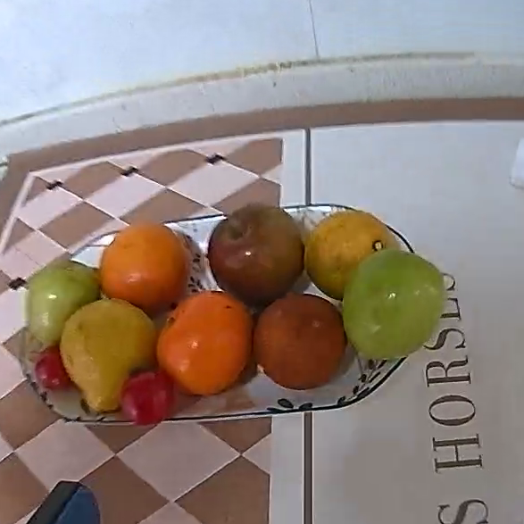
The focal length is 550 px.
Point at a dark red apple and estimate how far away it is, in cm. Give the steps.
Location: (255, 252)
Edge pixels: (215, 227), (300, 278)
Size in the image = sqrt((300 - 215)**2 + (278 - 227)**2) = 99 px
True size ~ 6.3 cm
Distance from the camera = focal length * true size / size in the image = 550 * 6.3 / 99 = 35.0 cm
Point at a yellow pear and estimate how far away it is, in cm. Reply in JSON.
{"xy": [106, 348], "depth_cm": 30.4}
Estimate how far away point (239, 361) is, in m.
0.310
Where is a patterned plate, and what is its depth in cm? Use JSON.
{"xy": [370, 384], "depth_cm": 31.3}
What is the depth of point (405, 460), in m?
0.314
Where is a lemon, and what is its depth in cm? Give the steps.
Location: (347, 250)
Edge pixels: (310, 278), (375, 217)
Size in the image = sqrt((375 - 310)**2 + (278 - 217)**2) = 89 px
True size ~ 5.4 cm
Distance from the camera = focal length * true size / size in the image = 550 * 5.4 / 89 = 33.4 cm
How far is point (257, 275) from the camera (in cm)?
33.4
